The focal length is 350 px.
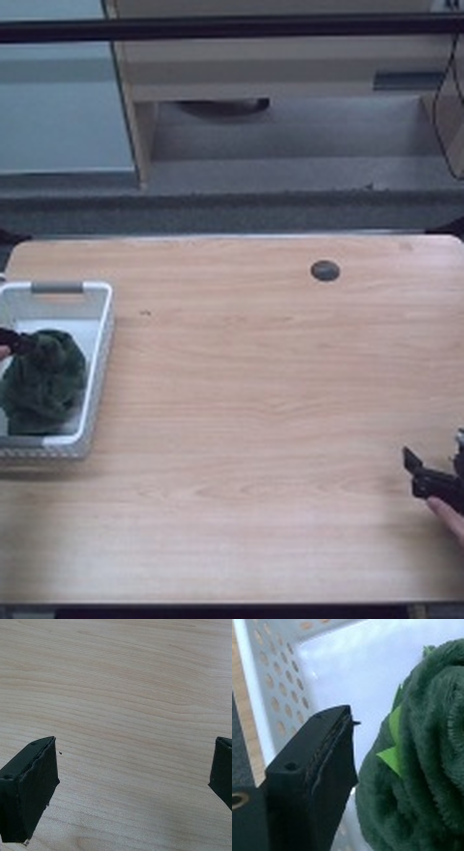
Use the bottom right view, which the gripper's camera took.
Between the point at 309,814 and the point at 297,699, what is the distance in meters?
0.16

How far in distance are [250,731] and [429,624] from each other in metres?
0.15

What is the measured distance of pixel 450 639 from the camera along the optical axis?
9.46 inches

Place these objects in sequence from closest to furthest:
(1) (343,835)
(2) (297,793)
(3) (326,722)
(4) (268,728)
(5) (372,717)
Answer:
(2) (297,793) < (3) (326,722) < (4) (268,728) < (1) (343,835) < (5) (372,717)

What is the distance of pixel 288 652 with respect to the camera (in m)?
0.25

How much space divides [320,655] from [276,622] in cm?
3.9

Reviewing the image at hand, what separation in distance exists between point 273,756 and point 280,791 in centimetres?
10.2

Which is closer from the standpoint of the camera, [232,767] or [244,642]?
[244,642]

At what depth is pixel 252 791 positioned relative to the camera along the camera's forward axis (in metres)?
0.07

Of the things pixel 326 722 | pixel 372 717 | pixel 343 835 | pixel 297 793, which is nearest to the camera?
pixel 297 793

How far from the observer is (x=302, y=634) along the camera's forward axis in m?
0.26

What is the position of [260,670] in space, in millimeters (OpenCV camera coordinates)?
(-44, -34, 193)

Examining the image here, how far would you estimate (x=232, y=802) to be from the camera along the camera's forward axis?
0.238ft

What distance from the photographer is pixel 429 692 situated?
0.15m

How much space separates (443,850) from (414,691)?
0.231 ft

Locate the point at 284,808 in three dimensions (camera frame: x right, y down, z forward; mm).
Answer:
(-12, 14, 75)

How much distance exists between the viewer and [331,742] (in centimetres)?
8.8

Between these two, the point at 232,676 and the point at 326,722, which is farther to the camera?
the point at 232,676

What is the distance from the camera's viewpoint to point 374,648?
0.25 metres

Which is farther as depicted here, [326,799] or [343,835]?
[343,835]

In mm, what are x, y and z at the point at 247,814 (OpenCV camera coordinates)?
(-17, 14, 68)

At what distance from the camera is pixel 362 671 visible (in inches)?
9.89

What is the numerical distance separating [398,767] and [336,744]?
0.238ft
